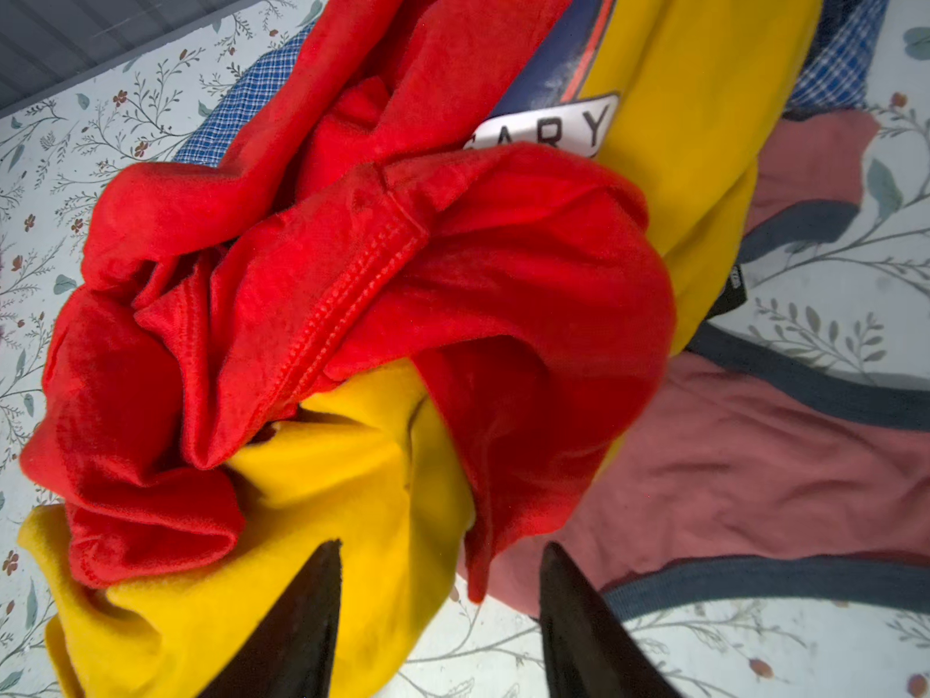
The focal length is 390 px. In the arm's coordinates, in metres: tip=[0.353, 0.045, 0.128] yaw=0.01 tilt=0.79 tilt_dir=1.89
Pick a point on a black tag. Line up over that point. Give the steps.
Black tag: at (733, 296)
Spot straight below the gripper: (450, 551)
Error right in the picture: about 0.115 m
Error up in the picture: about 0.091 m
Picture right, in the arm's axes = (cos(yaw), sin(yaw)) = (cos(0.01), sin(0.01)) = (1.000, 0.010)
Picture up, in the arm's axes = (-sin(yaw), cos(yaw)) = (-0.010, 1.000)
Move = error right * picture right + error up * picture up = 0.115 * (1.000, 0.010) + 0.091 * (-0.010, 1.000) = (0.114, 0.092) m
New position = tip + move = (0.353, 0.045) + (0.114, 0.092) = (0.467, 0.137) m
Length of the move = sqrt(0.114^2 + 0.092^2) = 0.146 m
Lined up already (within 0.02 m)? 0.146 >= 0.02, so no
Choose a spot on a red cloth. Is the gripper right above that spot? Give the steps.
Red cloth: at (478, 263)
Spot straight below the gripper: (450, 551)
Error right in the picture: about 0.010 m
Error up in the picture: about 0.079 m
Picture right, in the arm's axes = (cos(yaw), sin(yaw)) = (cos(0.01), sin(0.01)) = (1.000, 0.010)
Picture up, in the arm's axes = (-sin(yaw), cos(yaw)) = (-0.010, 1.000)
Move = error right * picture right + error up * picture up = 0.010 * (1.000, 0.010) + 0.079 * (-0.010, 1.000) = (0.009, 0.079) m
New position = tip + move = (0.353, 0.045) + (0.009, 0.079) = (0.362, 0.124) m
Length of the move = sqrt(0.009^2 + 0.079^2) = 0.080 m
Lined up (within 0.02 m)? 0.080 >= 0.02, so no
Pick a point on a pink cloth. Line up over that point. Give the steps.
Pink cloth: at (737, 473)
Spot straight below the gripper: (450, 551)
Error right in the picture: about 0.105 m
Error up in the picture: about 0.016 m
Picture right, in the arm's axes = (cos(yaw), sin(yaw)) = (cos(0.01), sin(0.01)) = (1.000, 0.010)
Picture up, in the arm's axes = (-sin(yaw), cos(yaw)) = (-0.010, 1.000)
Move = error right * picture right + error up * picture up = 0.105 * (1.000, 0.010) + 0.016 * (-0.010, 1.000) = (0.105, 0.017) m
New position = tip + move = (0.353, 0.045) + (0.105, 0.017) = (0.458, 0.062) m
Length of the move = sqrt(0.105^2 + 0.017^2) = 0.106 m
Lined up already (within 0.02 m)? 0.106 >= 0.02, so no
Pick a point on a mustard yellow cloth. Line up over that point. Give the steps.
Mustard yellow cloth: at (698, 64)
Spot straight below the gripper: (450, 551)
Error right in the picture: about 0.081 m
Error up in the picture: about 0.134 m
Picture right, in the arm's axes = (cos(yaw), sin(yaw)) = (cos(0.01), sin(0.01)) = (1.000, 0.010)
Picture up, in the arm's axes = (-sin(yaw), cos(yaw)) = (-0.010, 1.000)
Move = error right * picture right + error up * picture up = 0.081 * (1.000, 0.010) + 0.134 * (-0.010, 1.000) = (0.080, 0.135) m
New position = tip + move = (0.353, 0.045) + (0.080, 0.135) = (0.433, 0.180) m
Length of the move = sqrt(0.080^2 + 0.135^2) = 0.157 m
Lined up already (within 0.02 m)? 0.157 >= 0.02, so no
